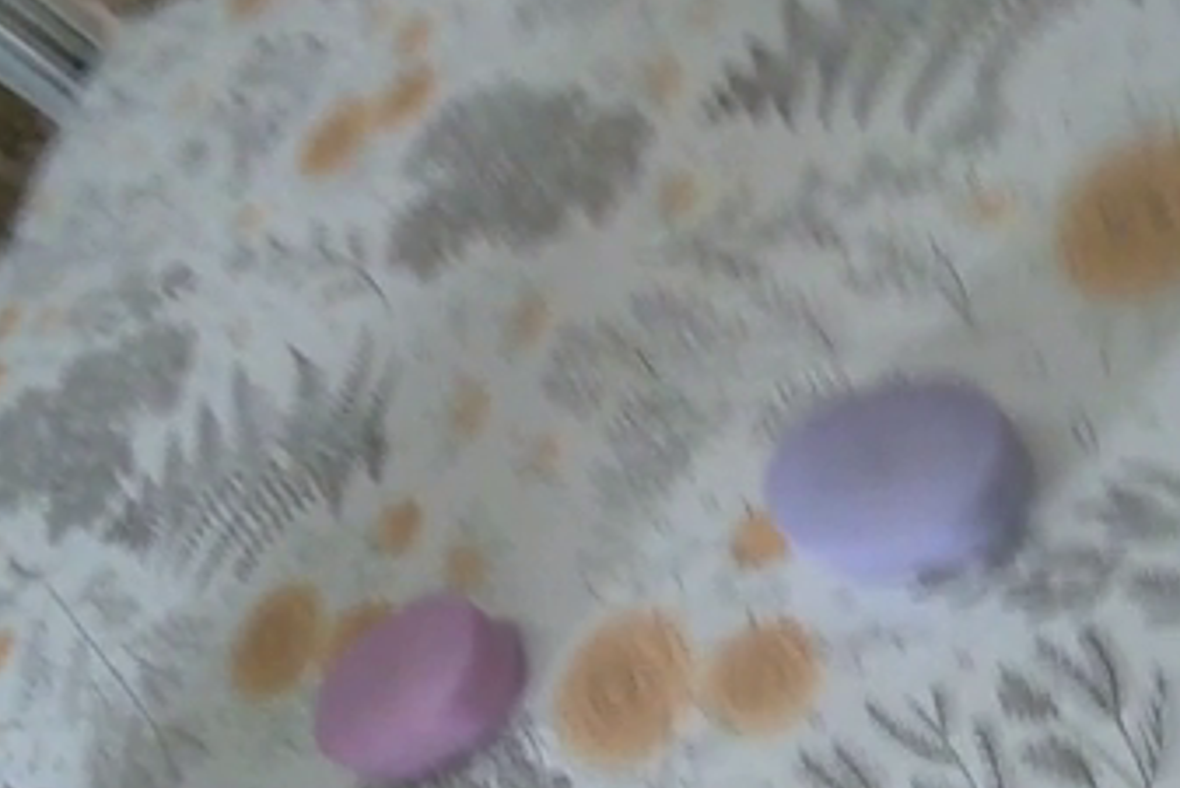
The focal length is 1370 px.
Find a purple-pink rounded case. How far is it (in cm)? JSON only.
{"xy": [418, 688], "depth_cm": 35.8}
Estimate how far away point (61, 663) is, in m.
0.514
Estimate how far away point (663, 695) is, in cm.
34.4
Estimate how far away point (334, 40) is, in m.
0.622
